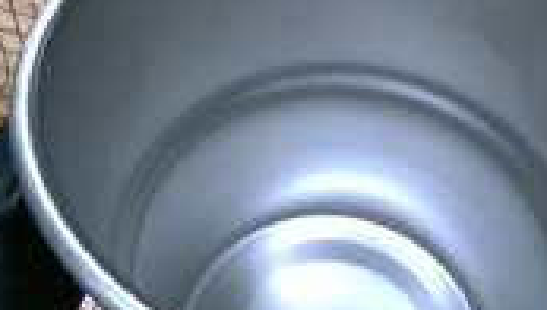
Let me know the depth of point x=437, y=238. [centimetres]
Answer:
11 centimetres
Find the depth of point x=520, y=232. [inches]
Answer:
4 inches
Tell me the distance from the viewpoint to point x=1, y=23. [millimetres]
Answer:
382 millimetres
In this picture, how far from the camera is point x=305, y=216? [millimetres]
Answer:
118 millimetres
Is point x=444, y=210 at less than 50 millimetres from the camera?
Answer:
No
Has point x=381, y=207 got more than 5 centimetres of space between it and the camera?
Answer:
Yes
